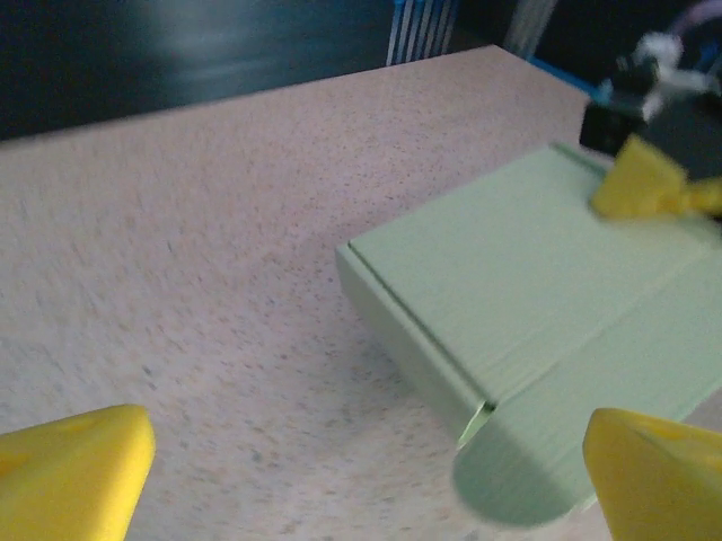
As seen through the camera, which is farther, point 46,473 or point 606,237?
point 606,237

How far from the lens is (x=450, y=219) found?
0.223 m

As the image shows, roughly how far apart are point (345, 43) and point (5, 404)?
0.496 m

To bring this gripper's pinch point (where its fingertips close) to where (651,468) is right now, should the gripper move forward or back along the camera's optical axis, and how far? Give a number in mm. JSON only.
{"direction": "back", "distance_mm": 20}

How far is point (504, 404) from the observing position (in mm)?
157

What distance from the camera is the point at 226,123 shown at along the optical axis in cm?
44.5

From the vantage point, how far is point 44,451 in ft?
0.230

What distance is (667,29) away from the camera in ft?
1.941

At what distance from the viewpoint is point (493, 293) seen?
19.0 cm

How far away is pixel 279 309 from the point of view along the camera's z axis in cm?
29.9

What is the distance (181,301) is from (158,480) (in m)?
0.114

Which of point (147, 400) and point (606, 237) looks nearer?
point (606, 237)

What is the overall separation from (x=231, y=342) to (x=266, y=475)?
8.5cm

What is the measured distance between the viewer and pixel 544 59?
2.406ft

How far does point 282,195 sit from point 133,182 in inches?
4.87

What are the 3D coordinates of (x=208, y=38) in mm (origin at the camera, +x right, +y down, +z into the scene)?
(-151, -228, 430)

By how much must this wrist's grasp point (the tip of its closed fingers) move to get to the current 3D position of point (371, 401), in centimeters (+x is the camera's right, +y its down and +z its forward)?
(0.5, 4.5, 17.1)

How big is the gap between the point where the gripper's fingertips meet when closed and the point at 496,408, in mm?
81

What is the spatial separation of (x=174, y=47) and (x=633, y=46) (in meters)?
0.621

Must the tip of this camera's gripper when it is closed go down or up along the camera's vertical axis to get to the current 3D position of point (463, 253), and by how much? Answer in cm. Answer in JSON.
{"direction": "up", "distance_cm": 4.2}

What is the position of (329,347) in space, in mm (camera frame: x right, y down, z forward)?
(-20, 50, 285)

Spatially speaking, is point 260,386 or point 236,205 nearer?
point 260,386

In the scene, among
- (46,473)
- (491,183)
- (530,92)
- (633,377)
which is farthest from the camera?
(530,92)

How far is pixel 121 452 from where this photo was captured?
0.274ft

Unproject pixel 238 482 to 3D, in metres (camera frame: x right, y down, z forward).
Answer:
(-0.063, 0.109, 0.223)

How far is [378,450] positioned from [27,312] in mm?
231

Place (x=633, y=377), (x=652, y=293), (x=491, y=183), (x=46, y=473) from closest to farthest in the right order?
1. (x=46, y=473)
2. (x=633, y=377)
3. (x=652, y=293)
4. (x=491, y=183)
